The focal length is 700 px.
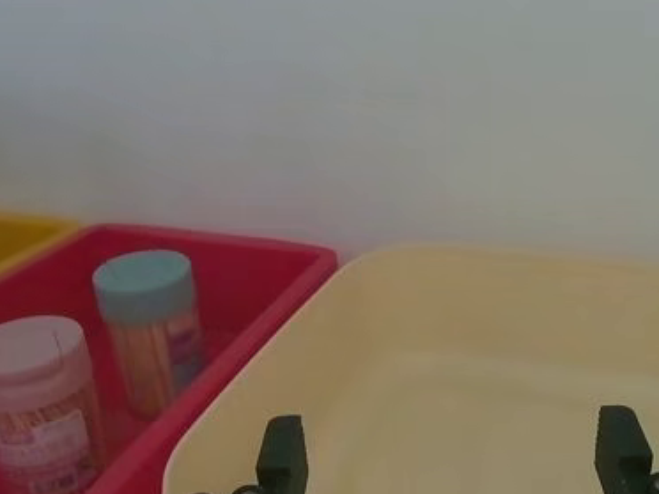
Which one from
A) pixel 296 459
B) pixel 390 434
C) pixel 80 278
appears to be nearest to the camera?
pixel 296 459

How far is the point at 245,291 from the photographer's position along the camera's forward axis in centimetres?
44.9

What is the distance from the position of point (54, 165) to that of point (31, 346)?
0.723ft

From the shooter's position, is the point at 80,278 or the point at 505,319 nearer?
the point at 505,319

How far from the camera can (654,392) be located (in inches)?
13.56

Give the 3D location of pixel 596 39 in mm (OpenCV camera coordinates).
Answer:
(129, -101, 328)

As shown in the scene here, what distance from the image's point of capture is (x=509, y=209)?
38.0cm

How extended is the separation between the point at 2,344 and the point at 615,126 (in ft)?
0.992

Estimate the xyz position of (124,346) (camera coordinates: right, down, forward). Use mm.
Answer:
(-106, 53, 380)

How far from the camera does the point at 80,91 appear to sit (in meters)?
0.470

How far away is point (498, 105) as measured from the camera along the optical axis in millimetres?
361

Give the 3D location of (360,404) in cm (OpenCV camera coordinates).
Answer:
(1.7, 8.5, 37.4)

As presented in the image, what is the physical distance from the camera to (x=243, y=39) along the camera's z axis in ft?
1.346

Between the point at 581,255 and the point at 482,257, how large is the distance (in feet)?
0.172

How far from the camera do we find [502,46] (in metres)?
0.350

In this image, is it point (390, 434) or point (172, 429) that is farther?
point (390, 434)

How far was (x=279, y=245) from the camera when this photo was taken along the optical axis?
1.425 ft

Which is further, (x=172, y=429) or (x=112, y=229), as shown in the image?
(x=112, y=229)

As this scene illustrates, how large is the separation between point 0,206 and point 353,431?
32.8 centimetres

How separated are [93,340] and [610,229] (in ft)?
1.084

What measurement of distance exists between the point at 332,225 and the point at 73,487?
0.661 feet

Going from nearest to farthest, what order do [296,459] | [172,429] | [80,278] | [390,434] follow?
[296,459], [172,429], [390,434], [80,278]

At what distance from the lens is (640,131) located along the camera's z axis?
33.4 centimetres
